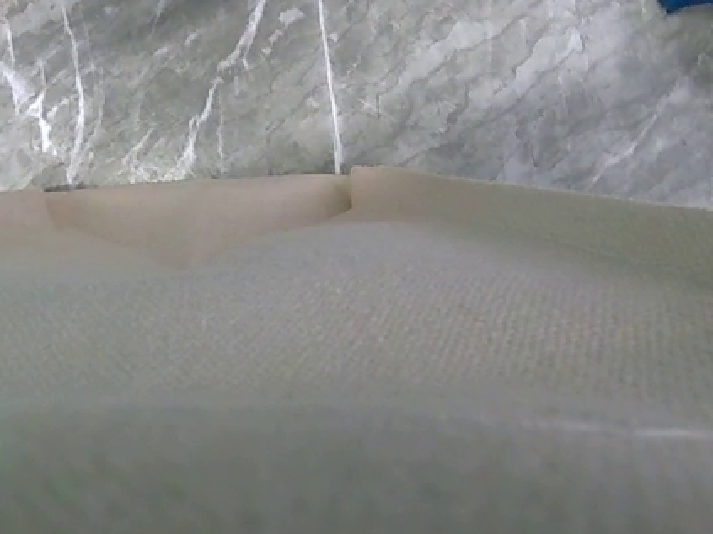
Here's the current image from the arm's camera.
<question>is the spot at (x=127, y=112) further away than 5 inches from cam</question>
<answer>Yes.</answer>
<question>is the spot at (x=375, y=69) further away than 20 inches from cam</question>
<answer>No.</answer>
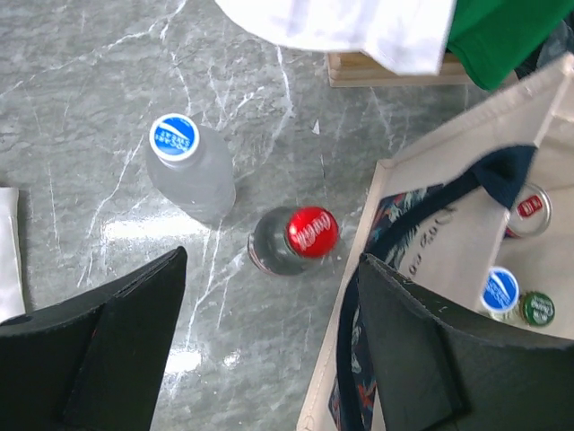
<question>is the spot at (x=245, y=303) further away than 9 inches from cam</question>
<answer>Yes.</answer>
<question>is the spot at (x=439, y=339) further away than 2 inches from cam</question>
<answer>Yes.</answer>
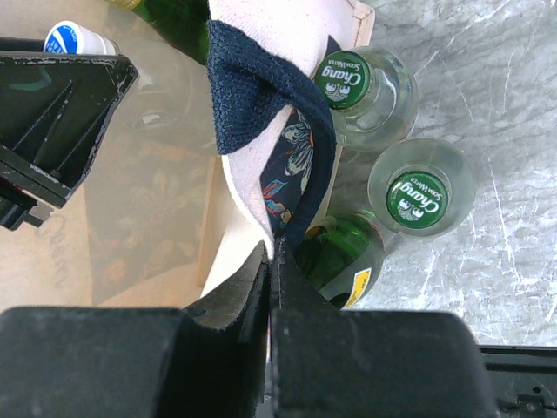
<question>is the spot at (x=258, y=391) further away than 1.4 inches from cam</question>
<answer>Yes.</answer>
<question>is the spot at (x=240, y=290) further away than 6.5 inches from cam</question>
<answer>No.</answer>
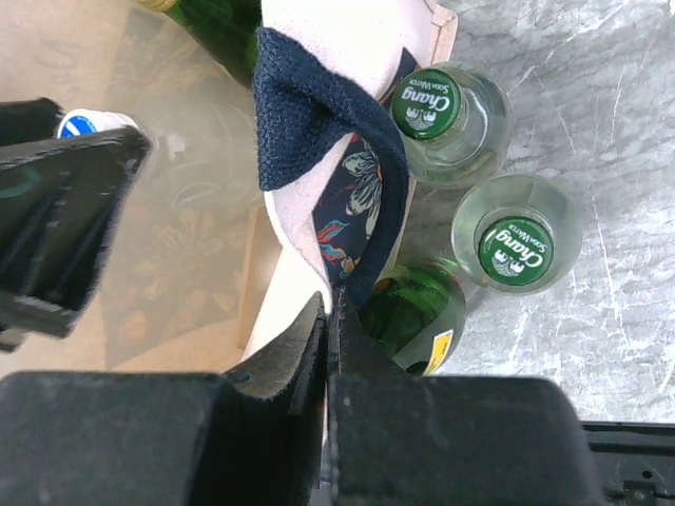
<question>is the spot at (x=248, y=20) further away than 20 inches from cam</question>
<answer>No.</answer>
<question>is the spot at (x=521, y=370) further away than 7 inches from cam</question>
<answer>Yes.</answer>
